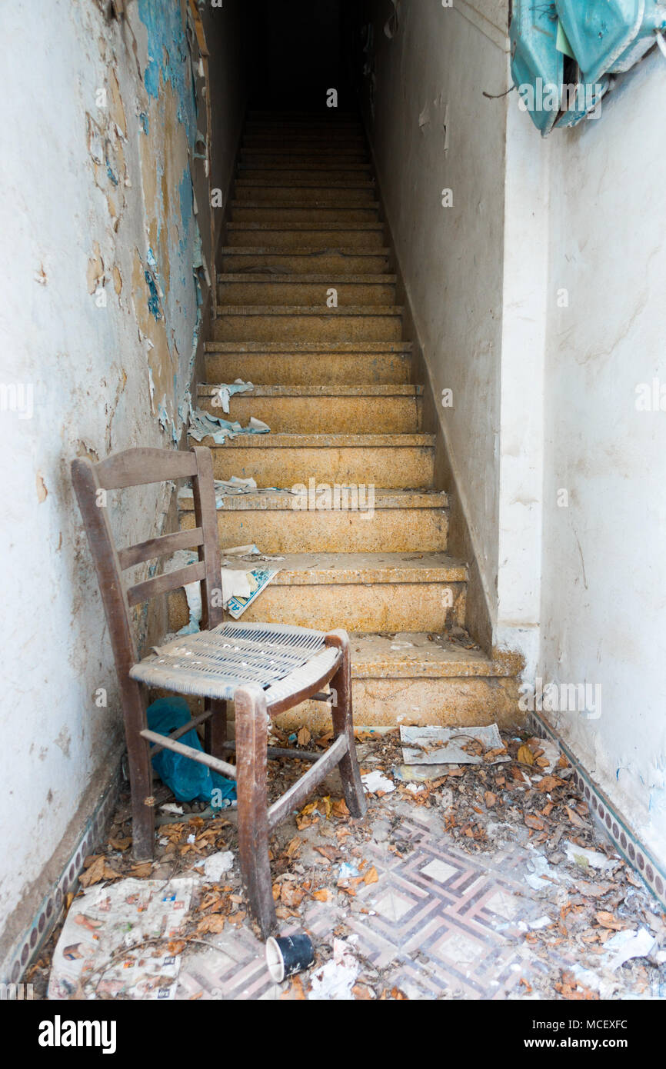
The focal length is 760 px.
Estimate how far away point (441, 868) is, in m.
1.310
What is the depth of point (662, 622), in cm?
117.6
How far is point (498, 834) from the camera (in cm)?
139.5
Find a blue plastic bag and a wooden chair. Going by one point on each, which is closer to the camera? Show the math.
Blue plastic bag: pixel (181, 765), depth ≈ 147.6 cm
Wooden chair: pixel (213, 669), depth ≈ 125.7 cm
Depths: 125.7 < 147.6
Closer: wooden chair
